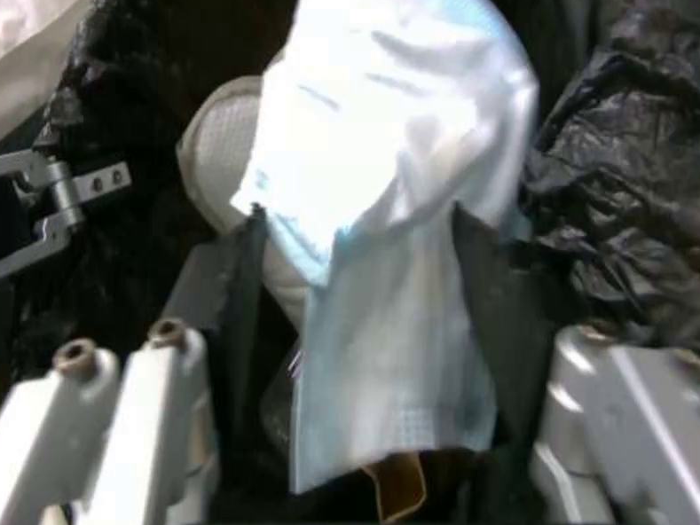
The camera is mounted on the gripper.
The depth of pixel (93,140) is 230 mm.
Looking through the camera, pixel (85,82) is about 220 mm away.
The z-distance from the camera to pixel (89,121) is 226 mm.
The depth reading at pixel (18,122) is 421 mm.
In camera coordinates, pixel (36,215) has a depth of 203 mm.
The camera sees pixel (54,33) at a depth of 376 mm.
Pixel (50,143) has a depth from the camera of 213 mm.
